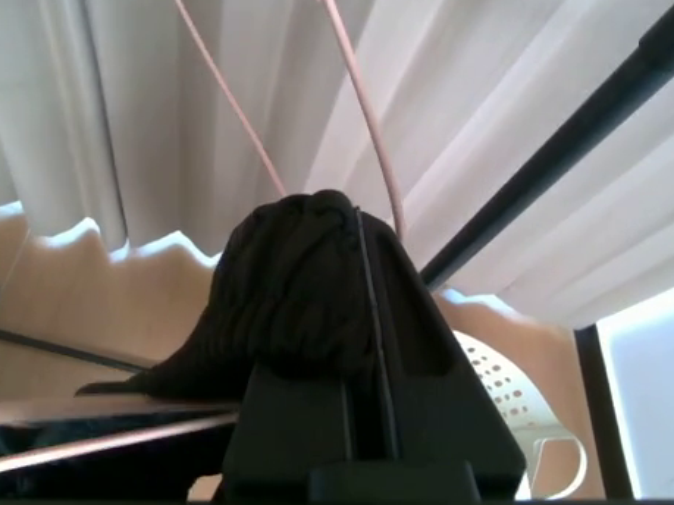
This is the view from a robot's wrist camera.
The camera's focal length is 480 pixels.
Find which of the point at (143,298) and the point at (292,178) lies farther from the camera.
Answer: The point at (143,298).
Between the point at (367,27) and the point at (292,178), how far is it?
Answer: About 0.431 m.
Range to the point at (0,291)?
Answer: About 1.186 m.
